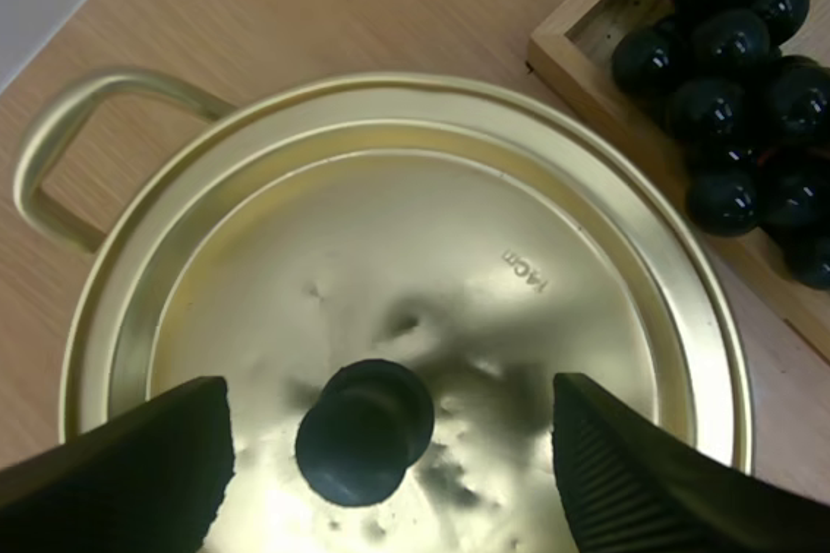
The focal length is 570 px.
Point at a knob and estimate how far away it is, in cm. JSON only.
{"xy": [363, 432], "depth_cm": 11.3}
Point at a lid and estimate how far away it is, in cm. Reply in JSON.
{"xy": [441, 255], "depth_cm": 14.3}
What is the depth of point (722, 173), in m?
0.150
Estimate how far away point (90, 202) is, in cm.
23.0
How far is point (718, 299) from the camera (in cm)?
13.1
